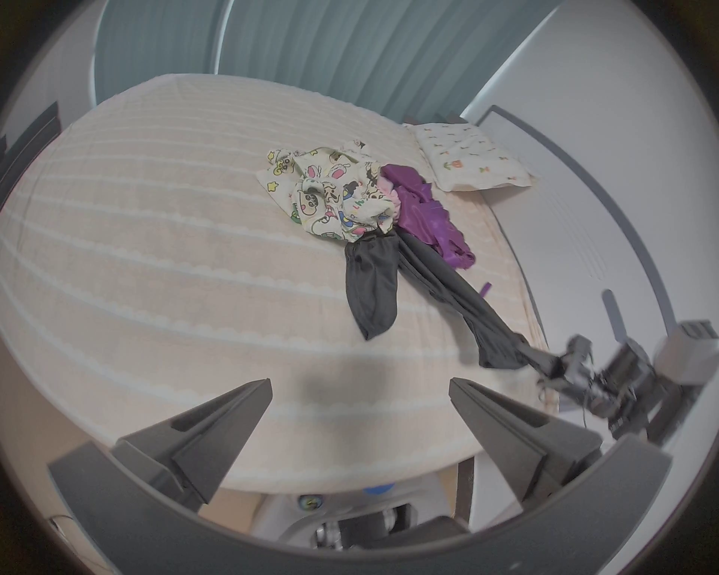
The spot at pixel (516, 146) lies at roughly 0.625 metres from the camera.
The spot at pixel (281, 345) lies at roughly 0.219 metres from the camera.
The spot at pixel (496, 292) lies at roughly 0.486 metres from the camera.
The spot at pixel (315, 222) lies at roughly 0.292 metres from the camera.
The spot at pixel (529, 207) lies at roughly 0.583 metres from the camera.
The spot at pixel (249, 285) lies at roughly 0.234 metres from the camera.
